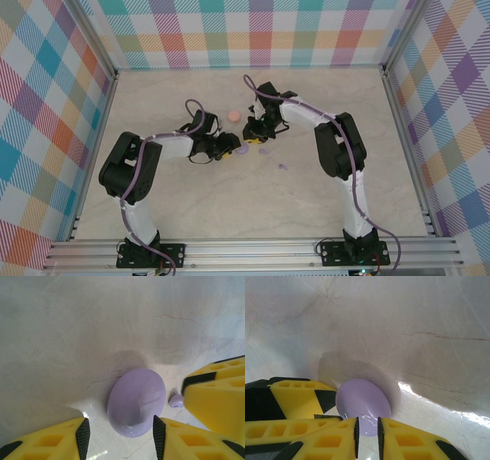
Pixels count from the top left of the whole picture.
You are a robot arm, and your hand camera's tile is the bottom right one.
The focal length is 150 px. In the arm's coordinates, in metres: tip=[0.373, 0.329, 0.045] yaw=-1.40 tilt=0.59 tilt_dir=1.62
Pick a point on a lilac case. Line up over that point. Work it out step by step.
Lilac case: pixel (362, 406)
Going straight down, the gripper lands at: (382, 408)
Error right in the image ~ -0.013 m
Error up in the image ~ 0.000 m
Image right, in the arm's axes = (cos(yaw), sin(yaw)) = (cos(-1.40), sin(-1.40)) = (0.170, -0.985)
Image up, in the arm's axes = (-sin(yaw), cos(yaw)) = (0.985, 0.170)
Move = error right * image right + error up * image up = -0.013 * (0.170, -0.985) + 0.000 * (0.985, 0.170) = (-0.002, 0.013) m
Goal = tip + move = (0.373, 0.329) + (-0.002, 0.013) = (0.371, 0.342) m
Length of the move = sqrt((-0.002)**2 + 0.013**2) = 0.013 m
Lined up already (within 0.02 m)? 0.013 < 0.02, so yes
